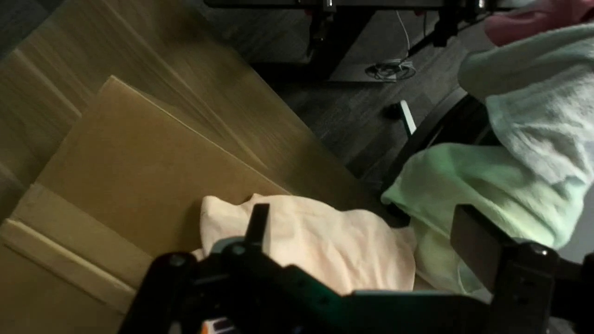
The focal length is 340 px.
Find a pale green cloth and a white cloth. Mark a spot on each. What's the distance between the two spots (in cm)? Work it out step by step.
Pale green cloth: at (455, 174), depth ≈ 38.6 cm
White cloth: at (343, 245), depth ≈ 37.0 cm
Difference across the image ≈ 14.9 cm
Depth difference = 38.6 - 37.0 = 1.6 cm
Distance = sqrt(difference across the image^2 + depth difference^2) = sqrt(14.9^2 + 1.6^2) = 15.0 cm
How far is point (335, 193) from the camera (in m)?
0.652
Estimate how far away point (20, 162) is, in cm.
59.7
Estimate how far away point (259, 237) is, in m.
0.126
